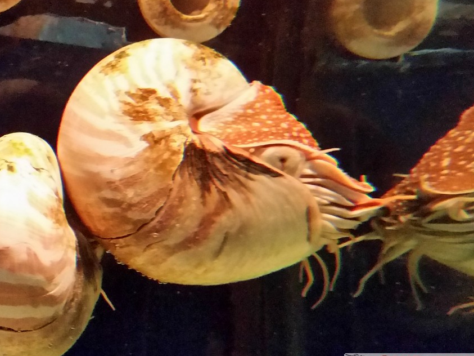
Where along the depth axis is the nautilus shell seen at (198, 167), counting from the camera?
35.9 cm
